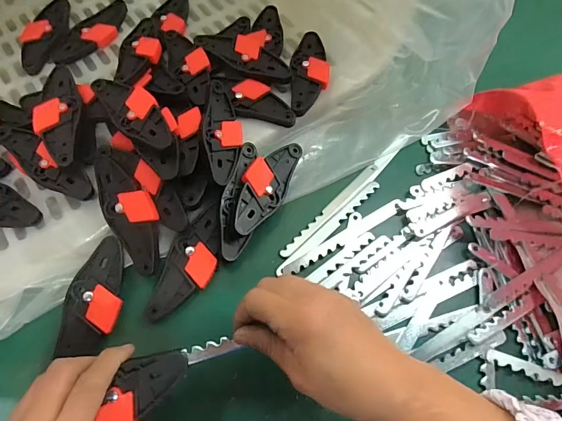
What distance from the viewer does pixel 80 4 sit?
19.56 inches

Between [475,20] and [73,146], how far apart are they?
403mm

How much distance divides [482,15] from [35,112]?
43.8cm

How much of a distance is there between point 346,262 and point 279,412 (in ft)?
0.491

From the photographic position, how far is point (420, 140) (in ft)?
1.454

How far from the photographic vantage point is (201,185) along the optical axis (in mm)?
375

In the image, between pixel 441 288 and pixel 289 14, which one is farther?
pixel 289 14

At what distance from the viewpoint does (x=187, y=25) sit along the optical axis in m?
0.488

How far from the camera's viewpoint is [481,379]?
34.3 centimetres

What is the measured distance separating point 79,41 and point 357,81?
349 millimetres

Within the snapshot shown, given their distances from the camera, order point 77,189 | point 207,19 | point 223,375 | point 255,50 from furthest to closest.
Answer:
point 207,19, point 255,50, point 77,189, point 223,375

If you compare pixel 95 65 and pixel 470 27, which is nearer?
pixel 470 27

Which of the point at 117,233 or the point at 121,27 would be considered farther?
the point at 121,27

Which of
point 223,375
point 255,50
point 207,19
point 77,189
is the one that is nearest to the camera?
point 223,375

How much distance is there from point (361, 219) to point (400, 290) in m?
0.080

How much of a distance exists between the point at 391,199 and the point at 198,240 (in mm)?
209

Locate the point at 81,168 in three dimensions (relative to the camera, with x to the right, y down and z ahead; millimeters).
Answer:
(-202, -43, 371)

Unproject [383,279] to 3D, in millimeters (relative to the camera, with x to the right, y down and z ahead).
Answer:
(99, 68, 374)

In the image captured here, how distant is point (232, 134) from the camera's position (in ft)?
1.319

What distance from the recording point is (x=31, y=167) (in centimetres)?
36.6

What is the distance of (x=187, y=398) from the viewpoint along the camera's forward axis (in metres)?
0.320

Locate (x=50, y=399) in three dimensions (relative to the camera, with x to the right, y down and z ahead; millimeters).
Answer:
(-151, 124, 238)

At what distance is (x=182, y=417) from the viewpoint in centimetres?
31.2
